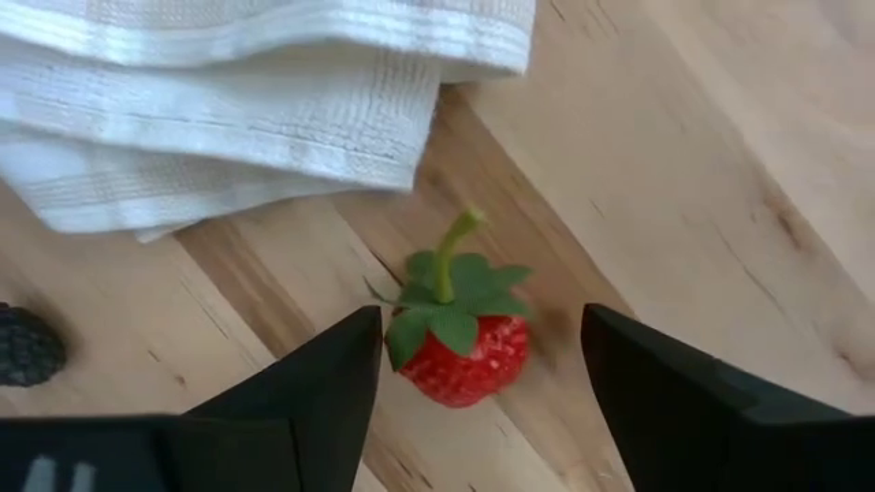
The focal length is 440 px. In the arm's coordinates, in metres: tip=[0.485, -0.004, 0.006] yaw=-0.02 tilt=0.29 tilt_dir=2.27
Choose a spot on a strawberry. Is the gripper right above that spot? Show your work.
Strawberry: at (460, 347)
Spot straight below the gripper: (489, 320)
Error right in the image ≈ -0.004 m
Error up in the image ≈ -0.001 m
Image right, in the arm's axes = (cos(yaw), sin(yaw)) = (cos(-0.02), sin(-0.02)) = (1.000, -0.020)
Image up, in the arm's axes = (-sin(yaw), cos(yaw)) = (0.020, 1.000)
Move = error right * image right + error up * image up = -0.004 * (1.000, -0.020) + (-0.001) * (0.020, 1.000) = (-0.004, -0.001) m
Target = tip + move = (0.485, -0.004) + (-0.004, -0.001) = (0.481, -0.005) m
Length of the move = sqrt((-0.004)^2 + (-0.001)^2) = 0.004 m
Lined up (within 0.02 m)? 0.004 < 0.02, so yes
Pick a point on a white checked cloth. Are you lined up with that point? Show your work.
White checked cloth: at (260, 94)
Spot straight below the gripper: (489, 320)
Error right in the image ≈ -0.042 m
Error up in the image ≈ 0.050 m
Image right, in the arm's axes = (cos(yaw), sin(yaw)) = (cos(-0.02), sin(-0.02)) = (1.000, -0.020)
Image up, in the arm's axes = (-sin(yaw), cos(yaw)) = (0.020, 1.000)
Move = error right * image right + error up * image up = -0.042 * (1.000, -0.020) + 0.050 * (0.020, 1.000) = (-0.041, 0.051) m
Target = tip + move = (0.485, -0.004) + (-0.041, 0.051) = (0.444, 0.047) m
Length of the move = sqrt((-0.041)^2 + 0.051^2) = 0.065 m
Lined up (within 0.02 m)? 0.065 >= 0.02, so no
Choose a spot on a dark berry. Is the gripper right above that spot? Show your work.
Dark berry: at (28, 346)
Spot straight below the gripper: (489, 320)
Error right in the image ≈ -0.133 m
Error up in the image ≈ -0.014 m
Image right, in the arm's axes = (cos(yaw), sin(yaw)) = (cos(-0.02), sin(-0.02)) = (1.000, -0.020)
Image up, in the arm's axes = (-sin(yaw), cos(yaw)) = (0.020, 1.000)
Move = error right * image right + error up * image up = -0.133 * (1.000, -0.020) + (-0.014) * (0.020, 1.000) = (-0.133, -0.011) m
Target = tip + move = (0.485, -0.004) + (-0.133, -0.011) = (0.352, -0.015) m
Length of the move = sqrt((-0.133)^2 + (-0.011)^2) = 0.133 m
Lined up (within 0.02 m)? 0.133 >= 0.02, so no
